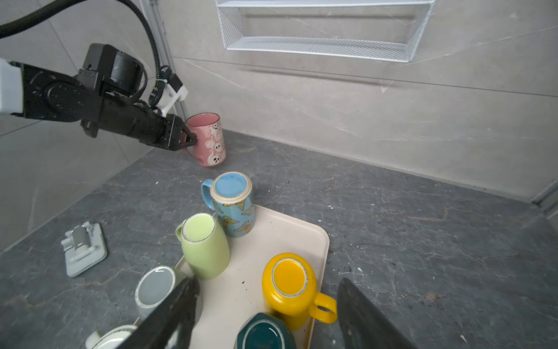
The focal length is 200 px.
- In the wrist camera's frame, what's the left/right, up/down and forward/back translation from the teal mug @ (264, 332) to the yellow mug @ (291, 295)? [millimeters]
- Right 36 millimetres, up 17 millimetres, forward 40 millimetres
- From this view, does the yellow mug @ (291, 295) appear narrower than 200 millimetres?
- Yes
